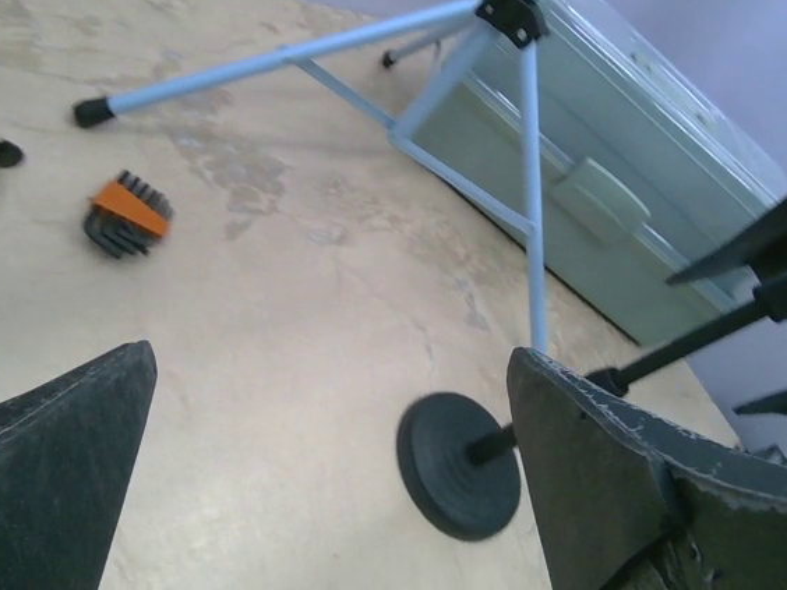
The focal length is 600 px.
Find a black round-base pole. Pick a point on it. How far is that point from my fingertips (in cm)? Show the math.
Where the fingertips would meet: at (329, 357), depth ≈ 14.8 cm
Black round-base pole: at (463, 491), depth ≈ 42.5 cm
Ahead = object depth − fingertip depth = 42.5 − 14.8 = 27.7 cm
Right of the fingertips ≈ 8.1 cm
Down from the fingertips ≈ 14.1 cm
Distance = √(ahead² + right² + down²) = √(27.7² + 8.1² + 14.1²) = 32.1 cm
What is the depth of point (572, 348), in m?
0.640
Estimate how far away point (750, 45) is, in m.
0.744
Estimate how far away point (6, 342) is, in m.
0.323
